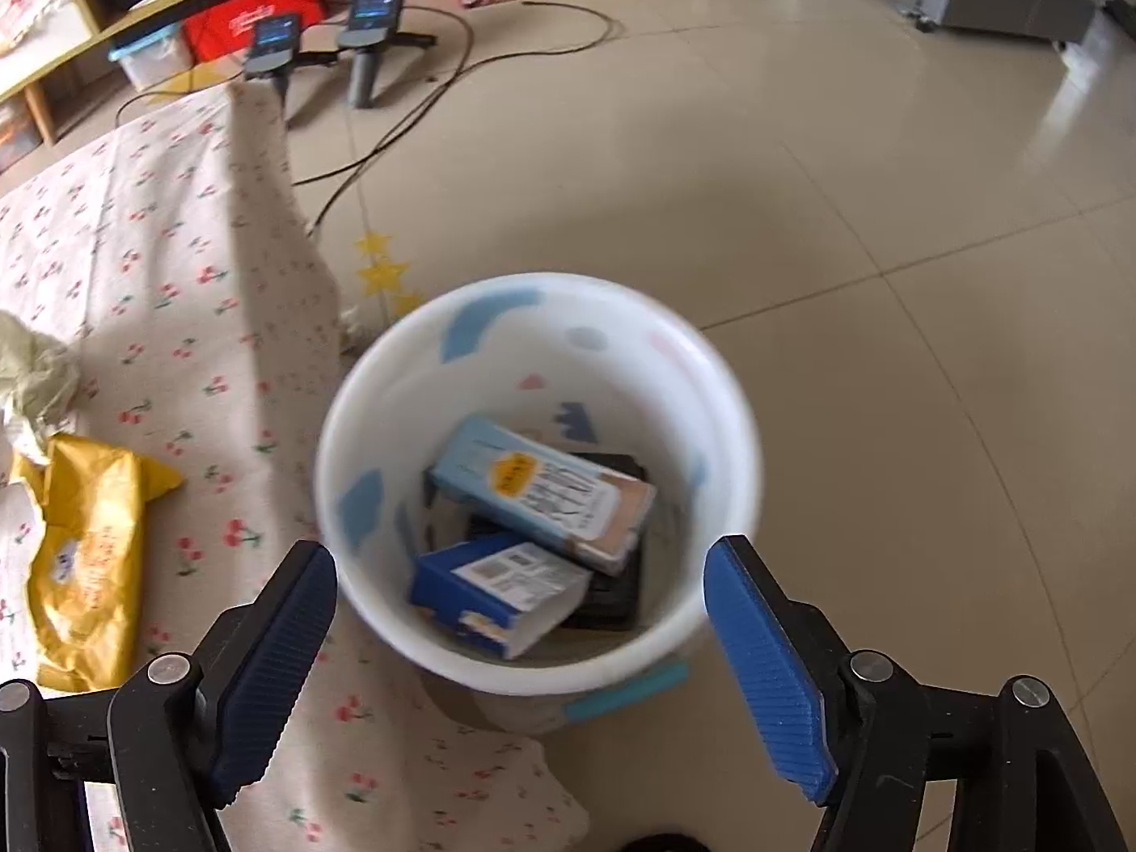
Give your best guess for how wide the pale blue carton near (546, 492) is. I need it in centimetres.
5.1
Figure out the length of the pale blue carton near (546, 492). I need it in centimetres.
12.4
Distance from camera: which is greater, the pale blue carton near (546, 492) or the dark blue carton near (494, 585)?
pale blue carton
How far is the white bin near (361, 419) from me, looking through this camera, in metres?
0.258
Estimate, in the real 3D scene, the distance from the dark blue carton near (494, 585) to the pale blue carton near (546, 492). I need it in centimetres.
7.4
